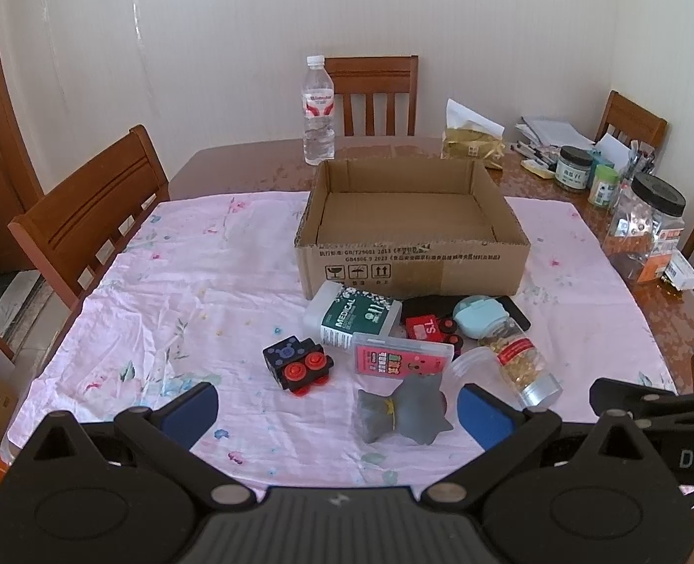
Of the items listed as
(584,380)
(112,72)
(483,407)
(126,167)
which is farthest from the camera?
(112,72)

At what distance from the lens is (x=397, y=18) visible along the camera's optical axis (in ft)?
3.691

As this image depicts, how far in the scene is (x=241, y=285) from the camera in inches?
17.26

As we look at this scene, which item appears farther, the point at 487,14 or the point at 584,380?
the point at 487,14

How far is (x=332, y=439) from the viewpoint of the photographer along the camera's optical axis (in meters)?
0.291

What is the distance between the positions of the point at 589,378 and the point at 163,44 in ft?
5.569

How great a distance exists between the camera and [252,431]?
0.296 m

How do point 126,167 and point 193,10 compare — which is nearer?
point 126,167

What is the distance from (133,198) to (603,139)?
1685 millimetres

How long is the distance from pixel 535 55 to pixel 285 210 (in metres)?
1.351

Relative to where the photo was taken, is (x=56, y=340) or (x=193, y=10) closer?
(x=56, y=340)

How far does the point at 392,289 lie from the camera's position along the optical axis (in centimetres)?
40.0

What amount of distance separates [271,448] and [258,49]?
143.1cm

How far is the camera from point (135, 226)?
0.576m

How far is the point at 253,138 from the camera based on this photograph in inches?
57.21

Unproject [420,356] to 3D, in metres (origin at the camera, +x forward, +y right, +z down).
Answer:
(0.301, 0.062, 0.062)

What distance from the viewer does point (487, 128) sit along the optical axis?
63.6 centimetres

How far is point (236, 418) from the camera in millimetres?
305

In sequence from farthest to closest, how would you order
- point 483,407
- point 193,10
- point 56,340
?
point 193,10 > point 56,340 > point 483,407

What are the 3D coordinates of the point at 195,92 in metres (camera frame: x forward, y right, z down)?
(1.305, -0.631, -0.805)

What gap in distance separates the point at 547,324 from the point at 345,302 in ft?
0.765

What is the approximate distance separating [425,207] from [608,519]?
0.530 meters

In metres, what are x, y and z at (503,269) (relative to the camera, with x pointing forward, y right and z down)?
(0.375, 0.170, -0.014)
